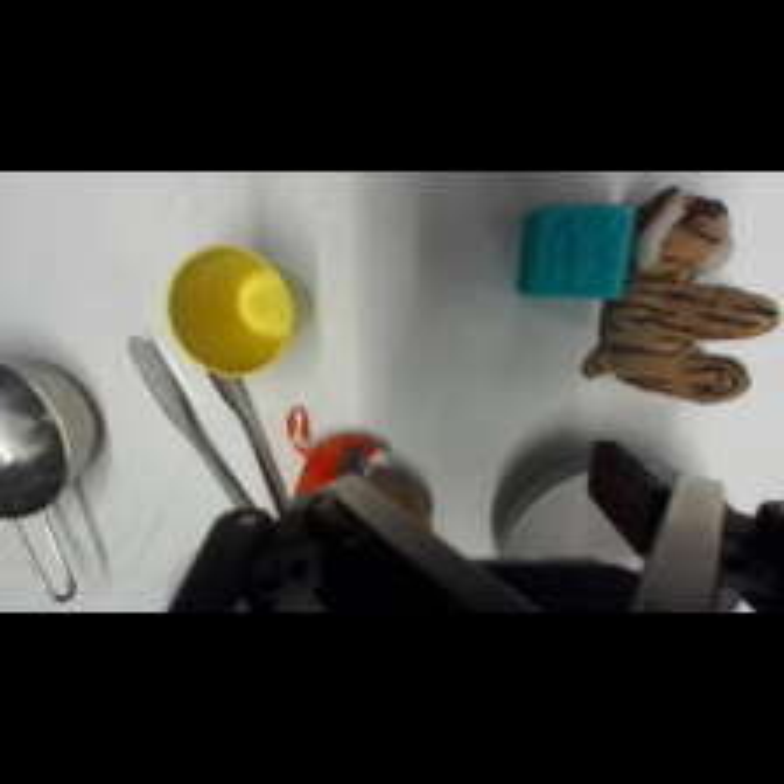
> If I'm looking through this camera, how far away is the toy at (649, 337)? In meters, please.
0.268 meters
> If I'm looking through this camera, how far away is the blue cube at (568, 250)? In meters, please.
0.262 meters
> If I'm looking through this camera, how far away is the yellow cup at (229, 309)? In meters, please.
0.315 meters
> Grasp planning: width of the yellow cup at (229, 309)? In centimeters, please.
8.9 centimeters
